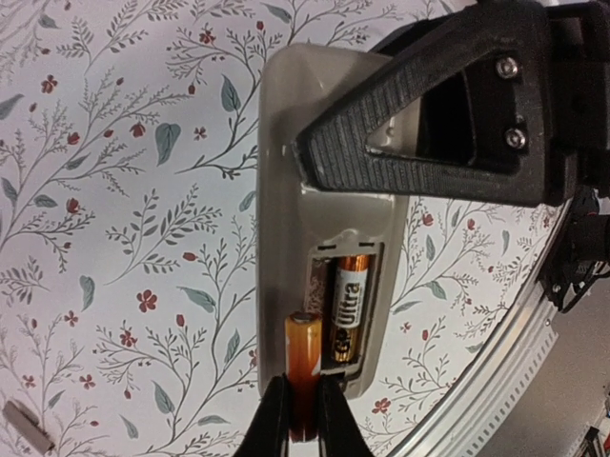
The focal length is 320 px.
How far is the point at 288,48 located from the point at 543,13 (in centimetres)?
7.9

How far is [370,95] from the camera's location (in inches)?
2.83

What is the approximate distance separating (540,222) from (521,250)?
0.178 ft

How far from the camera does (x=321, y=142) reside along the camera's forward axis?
0.073m

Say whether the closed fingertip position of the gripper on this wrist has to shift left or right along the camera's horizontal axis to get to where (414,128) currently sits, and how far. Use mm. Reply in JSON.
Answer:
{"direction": "right", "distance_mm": 32}

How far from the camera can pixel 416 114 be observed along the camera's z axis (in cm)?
8.8

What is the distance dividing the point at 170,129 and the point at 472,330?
0.339 m

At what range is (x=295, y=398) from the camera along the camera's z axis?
0.086 metres

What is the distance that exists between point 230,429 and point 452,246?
0.856 ft

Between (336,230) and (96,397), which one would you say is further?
(96,397)

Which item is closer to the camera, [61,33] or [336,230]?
[336,230]

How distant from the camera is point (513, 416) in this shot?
31.8 cm

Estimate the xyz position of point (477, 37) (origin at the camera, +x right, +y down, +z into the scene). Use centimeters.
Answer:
(4.6, -4.9, 6.7)

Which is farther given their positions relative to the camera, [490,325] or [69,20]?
[490,325]

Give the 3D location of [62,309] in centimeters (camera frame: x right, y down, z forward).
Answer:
(-18.8, 6.8, 20.1)

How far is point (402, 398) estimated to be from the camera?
0.274 metres

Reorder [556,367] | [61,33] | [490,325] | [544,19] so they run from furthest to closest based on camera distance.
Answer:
[556,367] → [490,325] → [61,33] → [544,19]

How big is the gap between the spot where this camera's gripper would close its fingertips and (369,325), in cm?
3.2

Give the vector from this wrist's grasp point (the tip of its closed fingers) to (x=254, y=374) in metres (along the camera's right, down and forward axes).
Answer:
(-0.039, 0.068, 0.147)

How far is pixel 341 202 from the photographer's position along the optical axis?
0.088 m

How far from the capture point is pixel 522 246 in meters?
0.318

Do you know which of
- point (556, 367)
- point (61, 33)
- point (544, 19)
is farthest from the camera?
point (556, 367)

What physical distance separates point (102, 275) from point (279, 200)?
0.643ft

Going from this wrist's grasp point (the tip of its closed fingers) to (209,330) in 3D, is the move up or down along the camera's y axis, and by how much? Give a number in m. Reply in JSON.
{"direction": "down", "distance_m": 0.029}

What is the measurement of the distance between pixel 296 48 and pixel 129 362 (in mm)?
247

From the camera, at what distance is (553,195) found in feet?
0.279

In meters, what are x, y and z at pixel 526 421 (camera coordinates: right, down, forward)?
(0.320, 0.282, 0.328)
